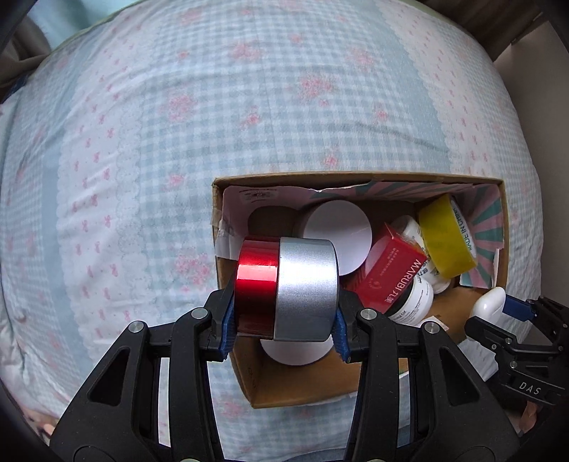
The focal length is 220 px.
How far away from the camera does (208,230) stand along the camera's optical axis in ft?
0.70

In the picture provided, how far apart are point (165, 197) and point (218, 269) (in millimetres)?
138

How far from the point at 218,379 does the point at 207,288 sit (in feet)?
0.40

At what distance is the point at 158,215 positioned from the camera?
8.22 inches

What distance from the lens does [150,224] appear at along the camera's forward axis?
0.680ft

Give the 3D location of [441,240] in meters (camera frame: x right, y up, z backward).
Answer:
(0.155, -0.022, -0.176)

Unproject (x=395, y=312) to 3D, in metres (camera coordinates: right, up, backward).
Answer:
(0.106, -0.090, -0.176)

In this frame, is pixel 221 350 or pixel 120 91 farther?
pixel 120 91

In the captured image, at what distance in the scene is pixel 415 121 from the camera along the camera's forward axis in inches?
9.68

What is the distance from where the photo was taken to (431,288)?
18.0cm

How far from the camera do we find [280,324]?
0.09 meters

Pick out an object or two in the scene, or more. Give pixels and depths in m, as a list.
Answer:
- red-and-silver round tin (288, 284): 0.086 m
- open cardboard box (356, 178): 0.137 m

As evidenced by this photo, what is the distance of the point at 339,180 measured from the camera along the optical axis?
13.8cm

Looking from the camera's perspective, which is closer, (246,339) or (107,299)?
(246,339)

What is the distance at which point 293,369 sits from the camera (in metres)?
0.16

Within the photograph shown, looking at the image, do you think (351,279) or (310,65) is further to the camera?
(310,65)

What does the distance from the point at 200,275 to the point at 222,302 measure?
5.62 inches

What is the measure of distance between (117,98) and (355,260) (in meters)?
0.36
